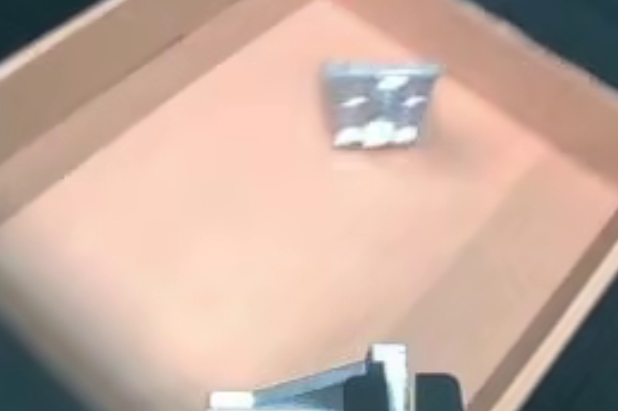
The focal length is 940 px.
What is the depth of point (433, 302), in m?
0.326
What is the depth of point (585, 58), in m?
0.425
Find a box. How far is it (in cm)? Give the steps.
Position in the image: (144, 194)
Endpoints: (54, 32), (532, 385)
Size in pixels = sqrt((532 - 54)^2 + (385 - 32)^2) = 594 px
True size ≈ 19.9 cm
Distance = focal length * true size / size in pixels = 940 * 19.9 / 594 = 31.5 cm
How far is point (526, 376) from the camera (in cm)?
27.0
